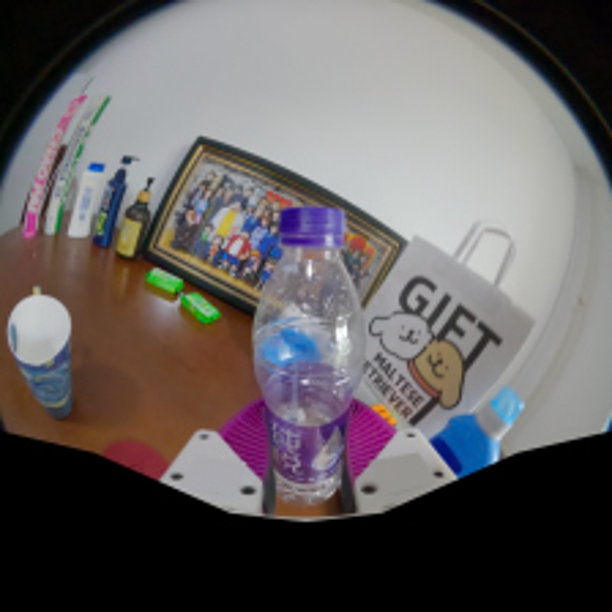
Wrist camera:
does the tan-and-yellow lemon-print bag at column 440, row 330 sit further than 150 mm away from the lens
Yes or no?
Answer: Tan-and-yellow lemon-print bag not visible
Tell me the distance between the camera and pixel column 359, row 154. (in millimeters)
Answer: 536 mm
Tell which is farther away: the white gift bag at column 452, row 323 or pixel column 435, row 127.
Answer: Pixel column 435, row 127
